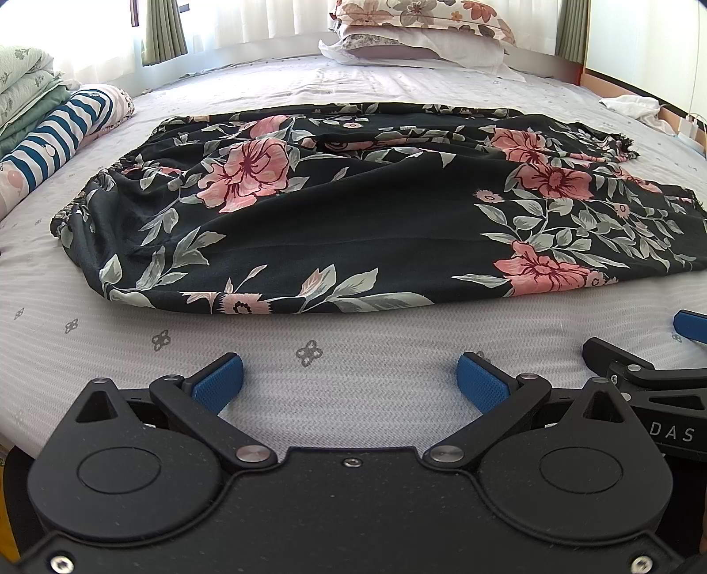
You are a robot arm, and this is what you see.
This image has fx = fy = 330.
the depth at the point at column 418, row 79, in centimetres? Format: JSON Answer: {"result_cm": 80}
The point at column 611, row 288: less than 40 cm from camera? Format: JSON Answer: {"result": true}
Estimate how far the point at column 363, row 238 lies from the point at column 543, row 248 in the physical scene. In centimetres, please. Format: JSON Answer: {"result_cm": 13}
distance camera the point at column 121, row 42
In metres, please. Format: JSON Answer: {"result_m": 0.94}
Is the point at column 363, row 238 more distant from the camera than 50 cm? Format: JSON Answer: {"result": false}
